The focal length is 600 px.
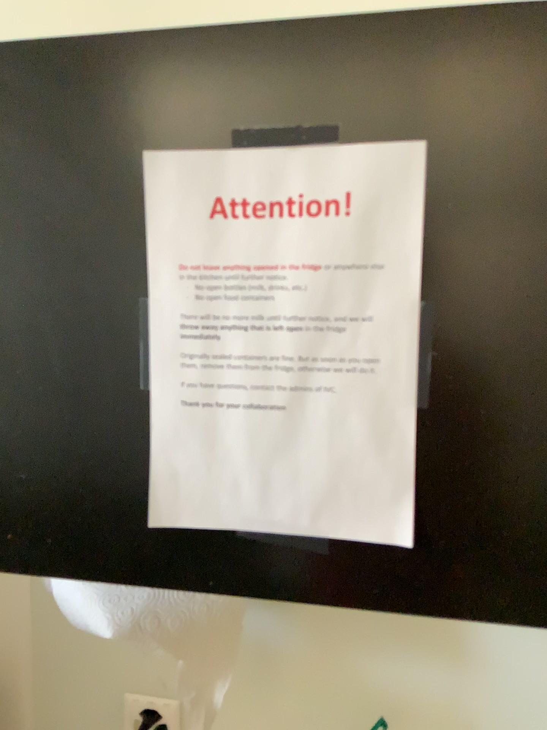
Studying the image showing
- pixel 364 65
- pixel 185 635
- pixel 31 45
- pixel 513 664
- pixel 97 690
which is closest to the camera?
pixel 364 65

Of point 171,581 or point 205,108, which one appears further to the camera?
point 171,581

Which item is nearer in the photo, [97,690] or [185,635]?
[185,635]

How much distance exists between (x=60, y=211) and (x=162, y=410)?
0.18 meters

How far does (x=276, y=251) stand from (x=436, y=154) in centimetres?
13

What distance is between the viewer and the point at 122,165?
0.47 meters

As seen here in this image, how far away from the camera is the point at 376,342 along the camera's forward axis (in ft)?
1.48

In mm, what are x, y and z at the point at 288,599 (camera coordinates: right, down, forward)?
(13, 202, 502)

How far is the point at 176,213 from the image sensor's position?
1.53 ft

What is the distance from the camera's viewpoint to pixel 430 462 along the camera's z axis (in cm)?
45

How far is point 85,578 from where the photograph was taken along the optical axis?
1.82 feet

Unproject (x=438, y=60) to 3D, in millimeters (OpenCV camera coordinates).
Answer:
(117, -209, 423)

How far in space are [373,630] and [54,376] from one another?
587mm

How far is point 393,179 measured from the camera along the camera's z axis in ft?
1.43

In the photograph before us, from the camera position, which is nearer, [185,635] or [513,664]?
[185,635]

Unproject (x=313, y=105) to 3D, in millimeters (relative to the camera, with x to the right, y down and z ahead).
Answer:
(30, -185, 442)

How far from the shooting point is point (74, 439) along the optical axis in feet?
1.66

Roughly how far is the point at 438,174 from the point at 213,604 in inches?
21.3

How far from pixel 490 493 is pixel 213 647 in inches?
16.7

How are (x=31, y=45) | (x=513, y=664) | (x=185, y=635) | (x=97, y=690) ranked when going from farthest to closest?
(x=97, y=690), (x=513, y=664), (x=185, y=635), (x=31, y=45)

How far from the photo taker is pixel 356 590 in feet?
1.55

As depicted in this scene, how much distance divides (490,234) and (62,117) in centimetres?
34

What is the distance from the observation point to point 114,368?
1.61 ft
